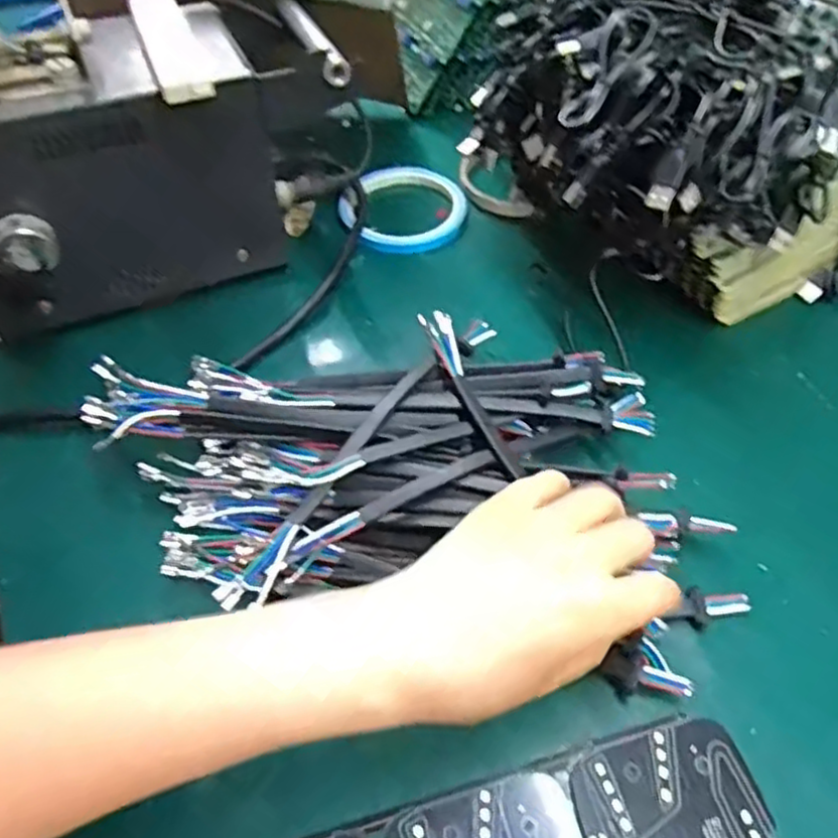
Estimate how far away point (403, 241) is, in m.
0.53
